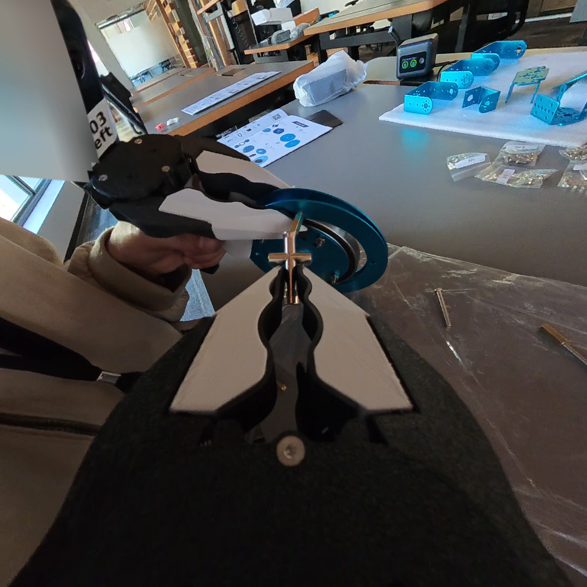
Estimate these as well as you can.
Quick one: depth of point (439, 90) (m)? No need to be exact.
0.44 m
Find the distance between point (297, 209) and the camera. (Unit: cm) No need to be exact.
16 cm
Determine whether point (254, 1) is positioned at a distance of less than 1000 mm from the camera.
no
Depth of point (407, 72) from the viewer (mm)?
568 mm
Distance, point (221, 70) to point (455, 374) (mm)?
2410 mm
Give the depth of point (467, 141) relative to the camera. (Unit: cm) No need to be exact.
35 cm
